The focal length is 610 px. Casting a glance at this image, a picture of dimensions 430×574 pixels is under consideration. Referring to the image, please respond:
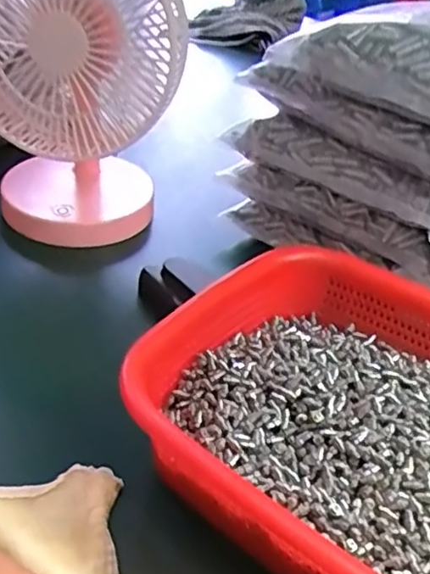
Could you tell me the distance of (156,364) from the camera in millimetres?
332

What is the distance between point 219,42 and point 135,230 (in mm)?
607

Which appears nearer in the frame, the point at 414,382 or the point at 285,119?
the point at 414,382

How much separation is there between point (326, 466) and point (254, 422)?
4.5cm

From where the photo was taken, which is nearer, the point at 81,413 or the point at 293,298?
the point at 293,298

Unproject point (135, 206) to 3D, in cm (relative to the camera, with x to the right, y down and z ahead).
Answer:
(-7.1, -7.1, 54.6)

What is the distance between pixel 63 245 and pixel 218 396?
235mm

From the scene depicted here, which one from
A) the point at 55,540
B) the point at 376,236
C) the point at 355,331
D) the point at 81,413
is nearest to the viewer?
the point at 55,540

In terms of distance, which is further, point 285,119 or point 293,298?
point 285,119

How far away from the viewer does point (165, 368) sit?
0.341 meters

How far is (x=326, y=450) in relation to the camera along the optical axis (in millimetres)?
321

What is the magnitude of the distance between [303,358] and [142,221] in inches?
9.37

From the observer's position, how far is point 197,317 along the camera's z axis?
361 mm

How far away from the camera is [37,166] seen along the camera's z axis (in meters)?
0.572

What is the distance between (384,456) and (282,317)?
13.7 centimetres

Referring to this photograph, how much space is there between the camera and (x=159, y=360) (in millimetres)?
334

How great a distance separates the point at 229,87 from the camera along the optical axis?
1102mm

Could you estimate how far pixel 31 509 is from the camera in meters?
0.316

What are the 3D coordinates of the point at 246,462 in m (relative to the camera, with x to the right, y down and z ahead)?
(0.016, 0.090, 0.312)

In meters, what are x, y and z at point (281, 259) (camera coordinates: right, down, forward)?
(0.043, -0.017, 0.408)

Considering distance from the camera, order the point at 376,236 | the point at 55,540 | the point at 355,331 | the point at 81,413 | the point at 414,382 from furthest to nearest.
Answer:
1. the point at 81,413
2. the point at 376,236
3. the point at 355,331
4. the point at 414,382
5. the point at 55,540

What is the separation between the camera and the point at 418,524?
0.941ft

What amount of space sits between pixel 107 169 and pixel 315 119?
208mm
